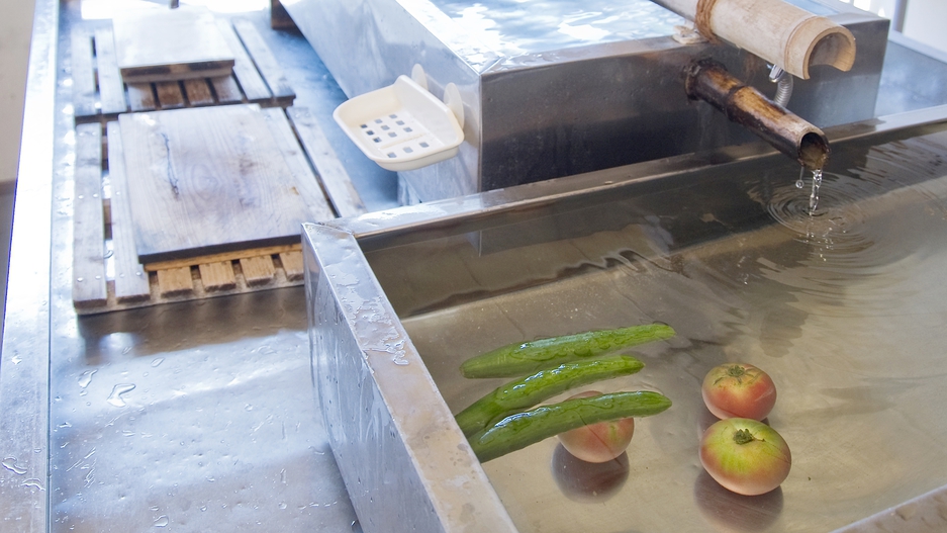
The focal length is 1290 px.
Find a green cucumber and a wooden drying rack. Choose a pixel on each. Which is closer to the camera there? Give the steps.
Green cucumber: pixel (560, 350), depth ≈ 121.6 cm
Wooden drying rack: pixel (107, 190), depth ≈ 162.7 cm
Comparison: 121.6 < 162.7
Closer: green cucumber
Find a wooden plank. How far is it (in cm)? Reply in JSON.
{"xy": [207, 183], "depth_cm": 158.2}
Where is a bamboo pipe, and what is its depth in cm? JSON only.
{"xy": [757, 113], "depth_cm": 136.5}
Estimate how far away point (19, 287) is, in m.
1.42
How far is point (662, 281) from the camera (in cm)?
133.5
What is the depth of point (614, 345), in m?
1.23
